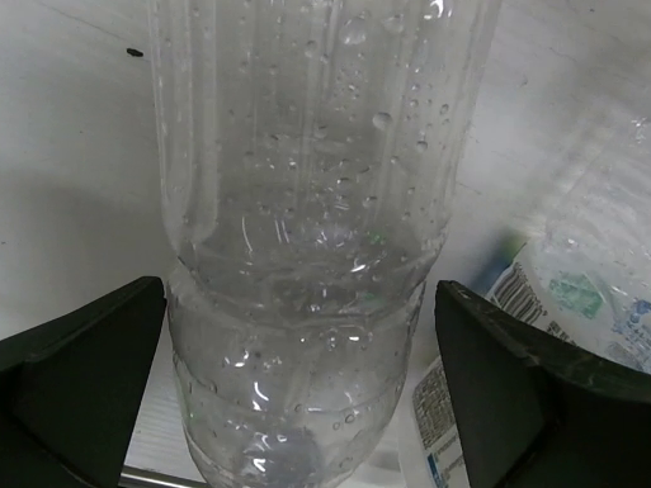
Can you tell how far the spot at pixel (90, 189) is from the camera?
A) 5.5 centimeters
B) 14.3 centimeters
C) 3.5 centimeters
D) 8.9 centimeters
B
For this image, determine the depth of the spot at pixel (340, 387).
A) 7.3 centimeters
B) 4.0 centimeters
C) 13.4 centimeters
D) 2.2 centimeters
C
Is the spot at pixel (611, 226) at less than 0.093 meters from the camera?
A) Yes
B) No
B
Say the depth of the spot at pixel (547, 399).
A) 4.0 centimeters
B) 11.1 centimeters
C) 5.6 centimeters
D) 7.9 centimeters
D
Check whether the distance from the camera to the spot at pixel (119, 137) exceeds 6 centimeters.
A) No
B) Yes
B
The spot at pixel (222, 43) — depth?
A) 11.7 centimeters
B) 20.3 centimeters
A
